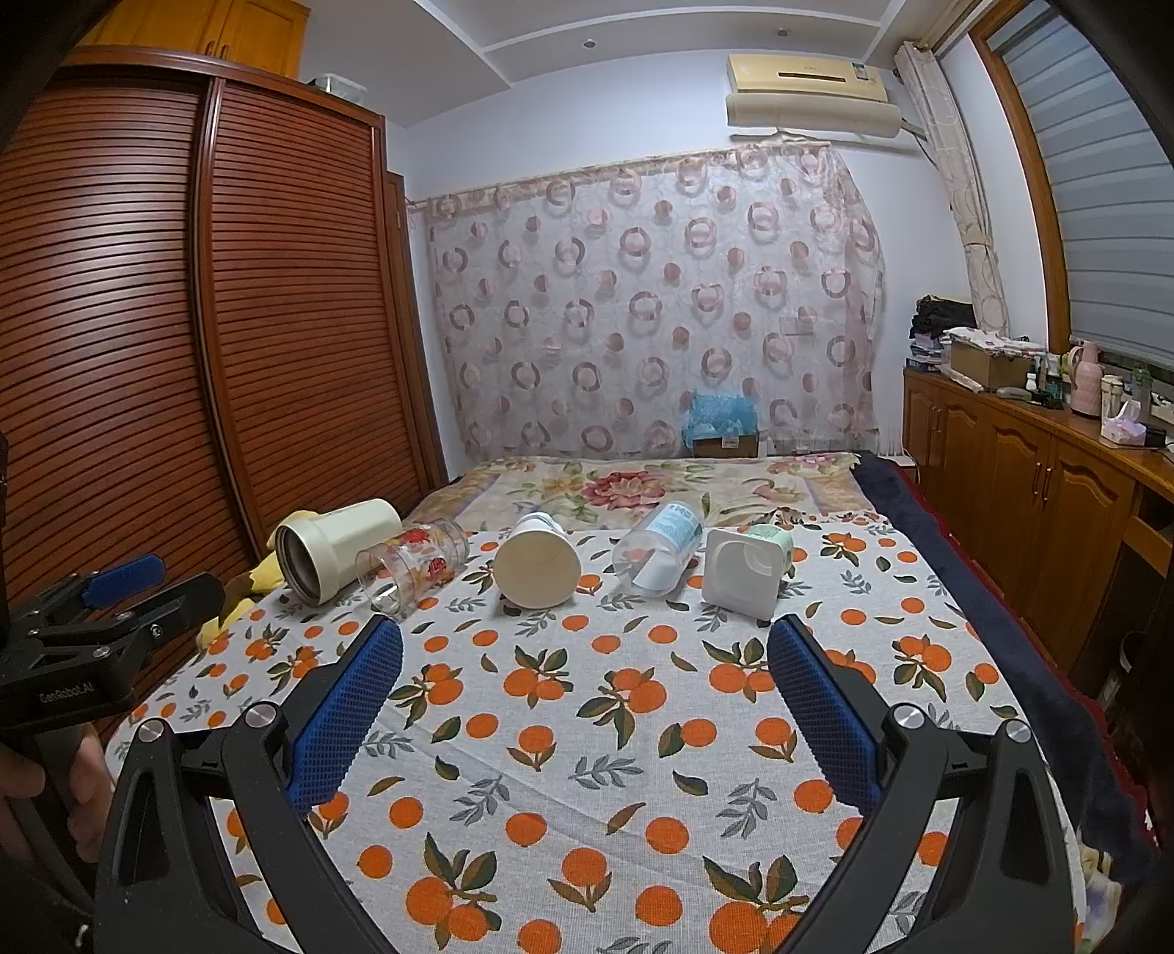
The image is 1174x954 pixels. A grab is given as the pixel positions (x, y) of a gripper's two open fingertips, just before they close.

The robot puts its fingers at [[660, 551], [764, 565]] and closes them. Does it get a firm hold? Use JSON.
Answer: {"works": false, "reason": "slips"}

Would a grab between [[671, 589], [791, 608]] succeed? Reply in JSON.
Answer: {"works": false, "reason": "misses"}

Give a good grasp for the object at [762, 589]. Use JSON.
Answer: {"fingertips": [[701, 561], [790, 583]]}

